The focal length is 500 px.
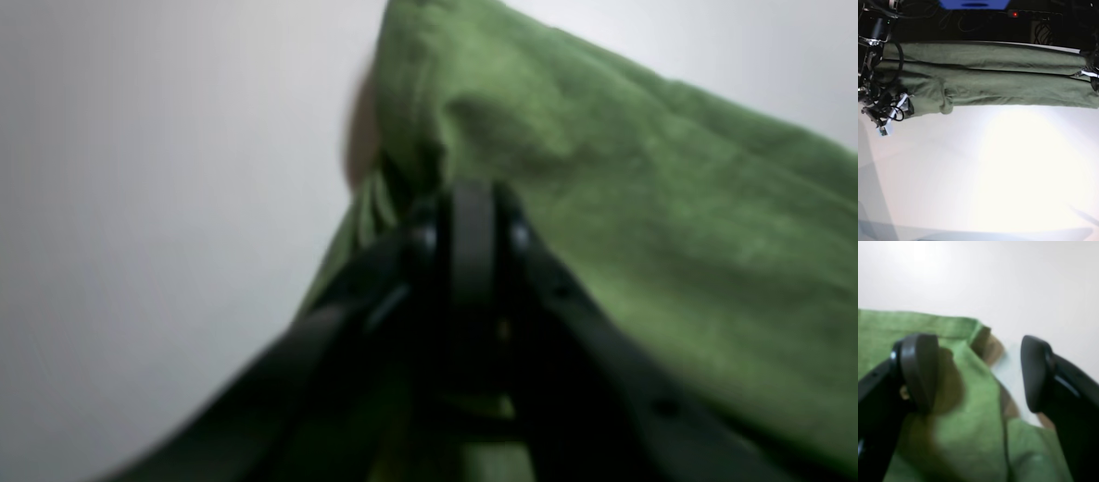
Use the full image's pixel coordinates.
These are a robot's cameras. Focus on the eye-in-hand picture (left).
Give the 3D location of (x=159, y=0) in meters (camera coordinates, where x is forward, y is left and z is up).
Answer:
(0.150, 0.078, 0.070)

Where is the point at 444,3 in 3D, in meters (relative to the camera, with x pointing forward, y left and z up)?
(0.134, -0.004, 0.063)

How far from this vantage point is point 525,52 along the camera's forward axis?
0.443 feet

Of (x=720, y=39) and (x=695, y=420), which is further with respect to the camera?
(x=720, y=39)

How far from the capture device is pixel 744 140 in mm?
138

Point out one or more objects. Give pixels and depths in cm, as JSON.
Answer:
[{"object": "t-shirt", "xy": [687, 230], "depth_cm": 13.2}]

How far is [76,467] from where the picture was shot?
4.70 inches

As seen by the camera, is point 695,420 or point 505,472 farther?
point 505,472

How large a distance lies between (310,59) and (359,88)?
0.017m

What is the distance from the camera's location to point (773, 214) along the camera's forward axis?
0.443ft

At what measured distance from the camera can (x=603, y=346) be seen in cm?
7.3

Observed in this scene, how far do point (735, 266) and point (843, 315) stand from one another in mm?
35

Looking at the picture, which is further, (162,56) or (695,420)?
(162,56)

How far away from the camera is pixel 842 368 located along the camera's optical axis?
0.129 metres

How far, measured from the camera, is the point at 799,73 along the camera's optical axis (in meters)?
0.145

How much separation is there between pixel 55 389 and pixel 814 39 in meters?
0.230

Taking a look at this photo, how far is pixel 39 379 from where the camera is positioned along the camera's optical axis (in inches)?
4.90

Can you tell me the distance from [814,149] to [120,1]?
8.01 inches
